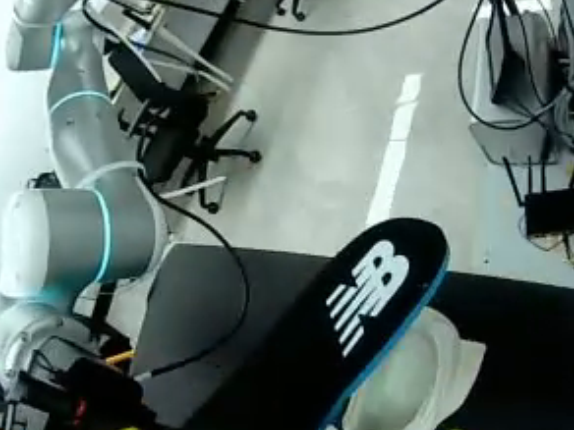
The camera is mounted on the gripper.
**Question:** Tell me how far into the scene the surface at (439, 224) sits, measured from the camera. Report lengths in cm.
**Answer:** 135.1

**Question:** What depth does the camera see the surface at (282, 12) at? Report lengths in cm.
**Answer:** 301.9

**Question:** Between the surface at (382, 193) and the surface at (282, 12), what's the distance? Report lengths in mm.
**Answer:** 2125

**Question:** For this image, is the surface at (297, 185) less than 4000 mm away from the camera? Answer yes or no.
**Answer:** yes

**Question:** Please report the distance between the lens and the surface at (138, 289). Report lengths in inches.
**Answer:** 114.4

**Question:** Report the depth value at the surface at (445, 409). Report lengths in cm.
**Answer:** 35.5

